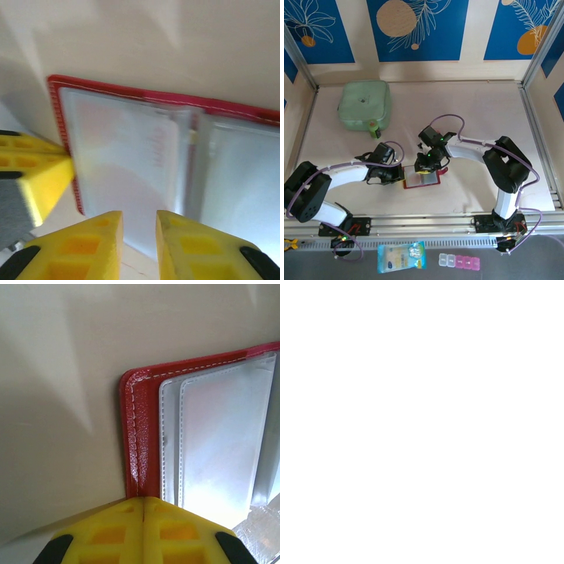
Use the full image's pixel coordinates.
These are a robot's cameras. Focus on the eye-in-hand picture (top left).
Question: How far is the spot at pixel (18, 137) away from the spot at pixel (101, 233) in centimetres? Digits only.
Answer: 9.6

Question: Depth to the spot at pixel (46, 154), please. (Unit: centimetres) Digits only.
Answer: 13.1

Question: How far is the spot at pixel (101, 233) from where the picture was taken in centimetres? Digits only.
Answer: 7.1

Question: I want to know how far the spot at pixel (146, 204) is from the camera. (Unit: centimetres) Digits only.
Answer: 12.2

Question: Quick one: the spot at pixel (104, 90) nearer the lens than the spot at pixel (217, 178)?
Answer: No.

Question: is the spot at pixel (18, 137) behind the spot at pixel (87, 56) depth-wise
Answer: Yes.

